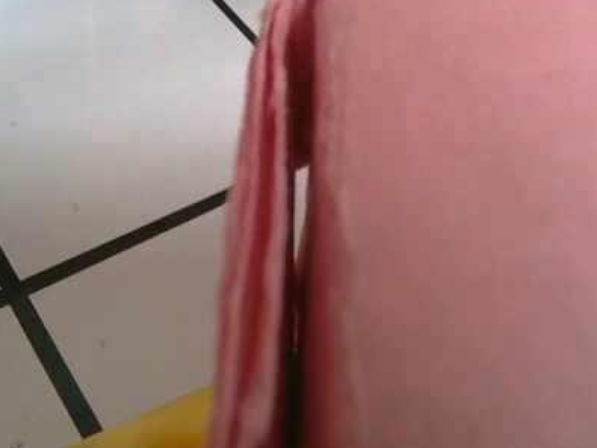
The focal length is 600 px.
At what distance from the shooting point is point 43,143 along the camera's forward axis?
14.8cm

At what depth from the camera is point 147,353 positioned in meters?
0.127

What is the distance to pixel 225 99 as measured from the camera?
0.573ft

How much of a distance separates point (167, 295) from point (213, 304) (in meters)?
0.011

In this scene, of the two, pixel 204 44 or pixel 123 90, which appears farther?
pixel 204 44

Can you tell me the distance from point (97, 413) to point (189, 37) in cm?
11.7

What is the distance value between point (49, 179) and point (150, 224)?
0.027 meters

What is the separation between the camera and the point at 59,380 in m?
0.119

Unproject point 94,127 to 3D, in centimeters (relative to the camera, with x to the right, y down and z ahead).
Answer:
(-5.4, -2.5, 15.5)

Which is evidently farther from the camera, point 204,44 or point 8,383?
point 204,44

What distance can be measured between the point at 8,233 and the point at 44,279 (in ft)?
0.047

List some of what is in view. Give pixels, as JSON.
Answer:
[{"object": "stacked pink card layers", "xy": [272, 271]}]

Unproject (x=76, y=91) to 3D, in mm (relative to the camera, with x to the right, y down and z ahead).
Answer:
(-61, -36, 160)

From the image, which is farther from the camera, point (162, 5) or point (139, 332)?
point (162, 5)

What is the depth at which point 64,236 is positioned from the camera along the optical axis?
0.136 metres

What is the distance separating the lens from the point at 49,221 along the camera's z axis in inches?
5.38

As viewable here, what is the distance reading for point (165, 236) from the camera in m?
0.143

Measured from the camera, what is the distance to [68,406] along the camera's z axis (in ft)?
0.383
